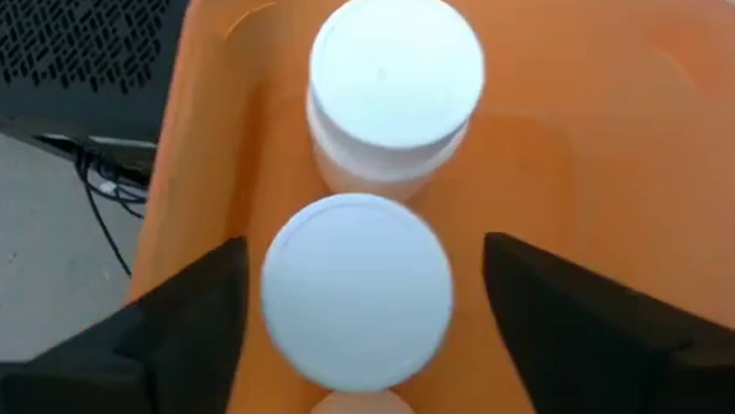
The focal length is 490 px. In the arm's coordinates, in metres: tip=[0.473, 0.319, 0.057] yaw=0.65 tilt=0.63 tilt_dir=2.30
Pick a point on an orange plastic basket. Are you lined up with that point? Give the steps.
Orange plastic basket: at (619, 164)
Spot straight below the gripper: (363, 250)
Gap right in the picture ≈ 0.086 m
Gap up in the picture ≈ 0.032 m
Picture right, in the arm's axes = (cos(yaw), sin(yaw)) = (cos(0.65), sin(0.65)) = (0.796, 0.605)
Picture up, in the arm's axes = (-sin(yaw), cos(yaw)) = (-0.605, 0.796)
Move = gap right · picture right + gap up · picture up = 0.086 · (0.796, 0.605) + 0.032 · (-0.605, 0.796) = (0.049, 0.078) m
Target = tip + move = (0.473, 0.319) + (0.049, 0.078) = (0.522, 0.397) m
Distance to move = √(0.049² + 0.078²) = 0.092 m
Lined up (within 0.02 m)? 0.092 ≥ 0.02, so no
